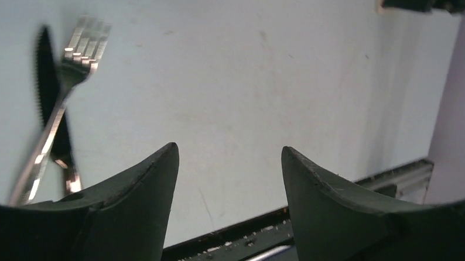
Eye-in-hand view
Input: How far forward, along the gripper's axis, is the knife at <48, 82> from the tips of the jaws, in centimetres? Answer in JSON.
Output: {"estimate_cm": 8.3}
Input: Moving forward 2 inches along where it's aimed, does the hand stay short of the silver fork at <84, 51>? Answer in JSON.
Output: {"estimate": true}
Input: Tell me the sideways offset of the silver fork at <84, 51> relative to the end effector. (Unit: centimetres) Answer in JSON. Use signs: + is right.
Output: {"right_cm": -13.1}
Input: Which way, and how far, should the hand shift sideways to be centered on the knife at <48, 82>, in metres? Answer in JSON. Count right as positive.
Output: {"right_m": -0.157}
